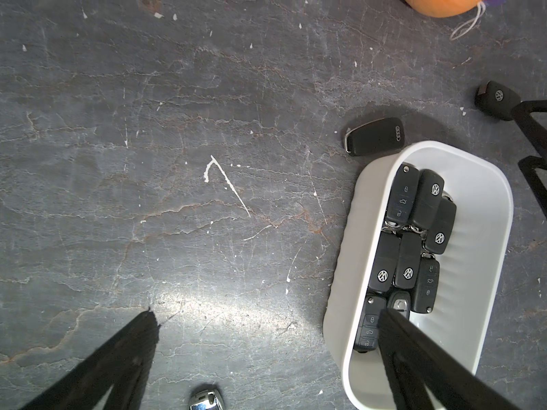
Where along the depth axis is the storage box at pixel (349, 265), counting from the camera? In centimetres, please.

About 23.5 cm

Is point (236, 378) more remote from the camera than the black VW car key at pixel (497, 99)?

No

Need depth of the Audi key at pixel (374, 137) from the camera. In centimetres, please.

About 25.0 cm

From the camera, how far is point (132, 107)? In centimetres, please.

About 20.2 cm

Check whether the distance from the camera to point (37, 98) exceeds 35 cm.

No

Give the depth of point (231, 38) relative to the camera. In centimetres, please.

About 21.9 cm

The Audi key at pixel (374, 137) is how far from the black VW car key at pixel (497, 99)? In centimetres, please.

About 18.8 cm

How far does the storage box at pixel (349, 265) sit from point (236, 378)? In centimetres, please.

About 16.7 cm

